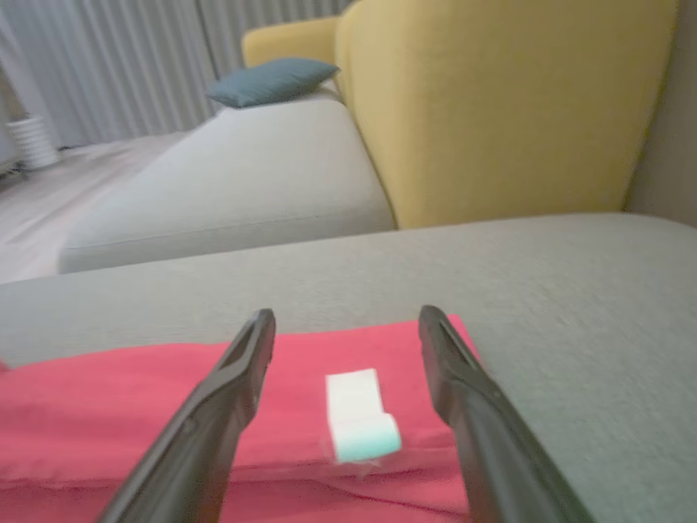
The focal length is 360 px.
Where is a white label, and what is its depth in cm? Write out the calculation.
Position in the image: (359, 414)
Endpoints: (329, 421), (384, 411)
Span in the image = √((384 - 329)² + (421 - 411)²) = 56 px
Physical span ≈ 2.6 cm
Depth = focal length × physical span / span in the image = 360 × 2.6 / 56 = 16.7 cm
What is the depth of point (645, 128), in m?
0.429
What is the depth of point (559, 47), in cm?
37.0
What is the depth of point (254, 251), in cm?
37.7
